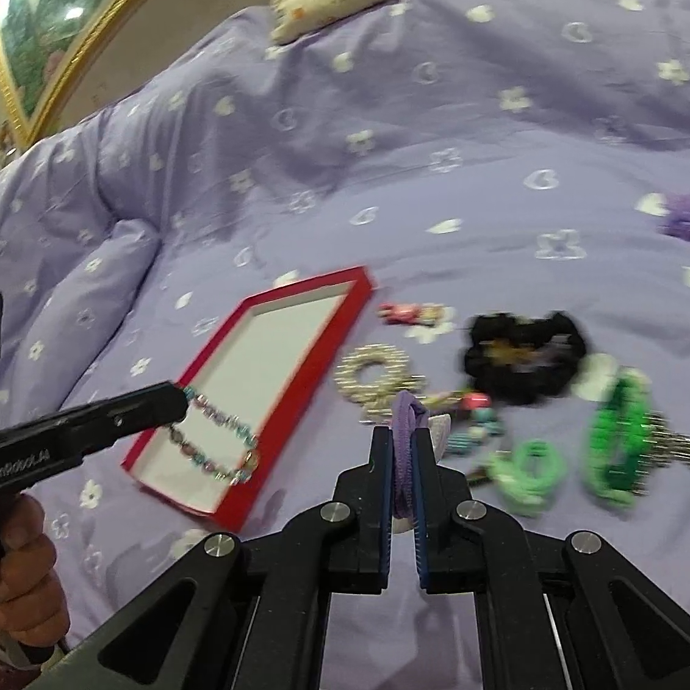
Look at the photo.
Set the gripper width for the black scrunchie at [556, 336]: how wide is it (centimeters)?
5.5 centimeters
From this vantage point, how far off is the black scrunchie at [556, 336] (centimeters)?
23.0 centimeters
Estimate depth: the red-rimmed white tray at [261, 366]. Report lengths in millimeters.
388 millimeters
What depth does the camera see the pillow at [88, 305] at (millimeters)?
606 millimeters
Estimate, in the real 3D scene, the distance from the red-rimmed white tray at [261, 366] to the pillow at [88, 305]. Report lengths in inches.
22.4 inches
